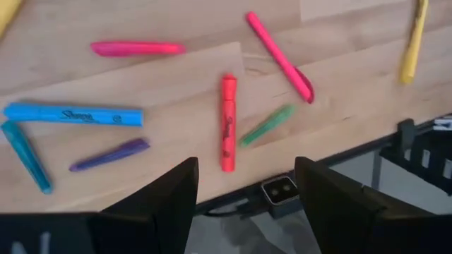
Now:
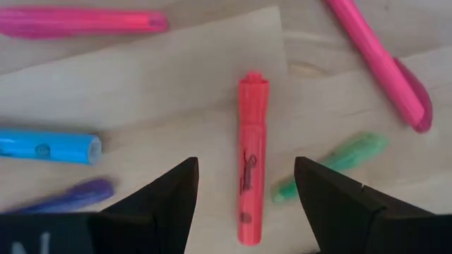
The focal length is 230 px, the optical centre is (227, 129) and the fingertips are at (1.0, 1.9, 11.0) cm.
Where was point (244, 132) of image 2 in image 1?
[225, 104]
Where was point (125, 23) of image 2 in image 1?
[164, 49]
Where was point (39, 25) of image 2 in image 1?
[117, 50]
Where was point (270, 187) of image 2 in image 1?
[238, 137]
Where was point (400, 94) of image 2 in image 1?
[298, 84]
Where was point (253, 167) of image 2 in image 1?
[230, 123]
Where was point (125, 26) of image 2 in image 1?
[164, 51]
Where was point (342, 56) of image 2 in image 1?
[271, 65]
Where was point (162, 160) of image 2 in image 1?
[178, 124]
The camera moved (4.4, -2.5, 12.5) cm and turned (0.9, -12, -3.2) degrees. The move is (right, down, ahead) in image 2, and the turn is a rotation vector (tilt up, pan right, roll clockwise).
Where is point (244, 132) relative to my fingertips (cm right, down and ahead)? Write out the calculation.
Match in image 1: (225, 104)
Lens distortion: small
Without the rotation = (225, 104) rotated by (-0.9, 12, 3.2) degrees = (275, 108)
Disparity in x = 275 - 244 = 31 px
Pixels from centre = 275 - 227 = 48 px
Depth = (focal length * move right - pixels from centre * move ahead) / disparity = (230 * 4.4 - 48 * 12.5) / 31 = (1012 - 600) / 31 = 412 / 31 = 13.3 cm
Right of the camera = (x - centre x) * depth / focal length = (244 - 227) * 13.3 / 230 = 1.0 cm
Down from the camera = (y - centre y) * depth / focal length = (132 - 129) * 13.3 / 230 = 0.2 cm
Offset = (right, down, depth) - fingertips = (1.0, 0.2, 13.3) - (1.0, 1.9, 11.0) = (0.0, -1.7, 2.3) cm
Would the fingertips close on that exact spot? no
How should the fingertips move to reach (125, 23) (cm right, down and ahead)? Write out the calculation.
Match in image 1: (164, 49)
Lens distortion: small
Without the rotation = (164, 49) rotated by (-0.9, 12, 3.2) degrees = (218, 54)
Disparity in x = 218 - 125 = 93 px
Pixels from centre = 218 - 227 = -9 px
Depth = (focal length * move right - pixels from centre * move ahead) / disparity = (230 * 4.4 - (-9) * 12.5) / 93 = (1012 - (-112.5)) / 93 = 1124.5 / 93 = 12.1 cm
Right of the camera = (x - centre x) * depth / focal length = (125 - 227) * 12.1 / 230 = -5.4 cm
Down from the camera = (y - centre y) * depth / focal length = (23 - 129) * 12.1 / 230 = -5.6 cm
Offset = (right, down, depth) - fingertips = (-5.4, -5.6, 12.1) - (1.0, 1.9, 11.0) = (-6.4, -7.5, 1.1) cm
Would the fingertips close on that exact spot? no
